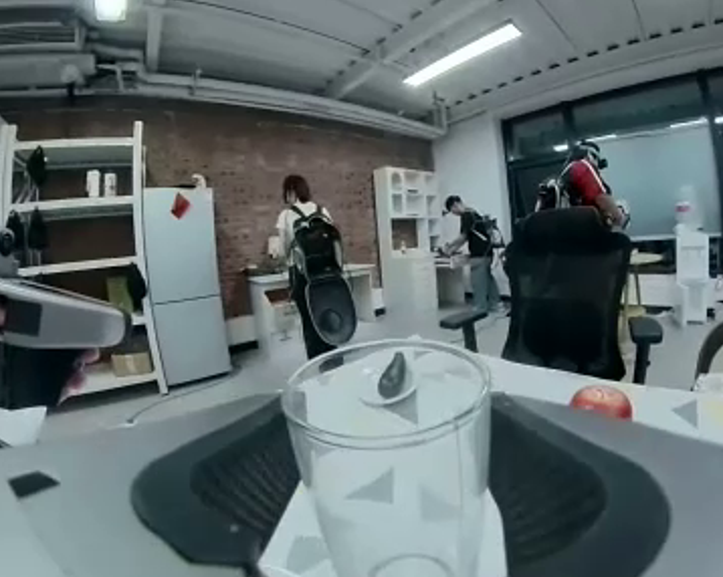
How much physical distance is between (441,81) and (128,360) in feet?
13.773

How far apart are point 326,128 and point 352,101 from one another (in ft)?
2.118

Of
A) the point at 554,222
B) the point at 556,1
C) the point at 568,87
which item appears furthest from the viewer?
the point at 568,87

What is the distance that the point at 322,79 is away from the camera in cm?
300.8

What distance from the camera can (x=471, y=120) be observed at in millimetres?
3779

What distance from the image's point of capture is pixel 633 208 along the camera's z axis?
8.548 feet

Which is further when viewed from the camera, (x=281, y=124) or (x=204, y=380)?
(x=281, y=124)

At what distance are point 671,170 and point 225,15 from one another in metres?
4.528

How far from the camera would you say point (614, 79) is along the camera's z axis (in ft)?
7.384

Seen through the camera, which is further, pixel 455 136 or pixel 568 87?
pixel 455 136

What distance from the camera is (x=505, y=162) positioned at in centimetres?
371.4

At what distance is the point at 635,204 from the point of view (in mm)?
2575

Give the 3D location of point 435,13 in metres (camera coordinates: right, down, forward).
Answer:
(0.545, -2.171, 1.801)

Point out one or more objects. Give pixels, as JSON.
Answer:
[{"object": "clear glass", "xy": [390, 495]}]

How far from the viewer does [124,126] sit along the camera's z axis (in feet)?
7.285

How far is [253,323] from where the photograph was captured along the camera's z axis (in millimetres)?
3155

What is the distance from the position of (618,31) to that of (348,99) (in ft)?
10.586

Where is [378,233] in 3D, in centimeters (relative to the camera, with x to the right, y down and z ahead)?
(21.7, -70.9, 385.9)
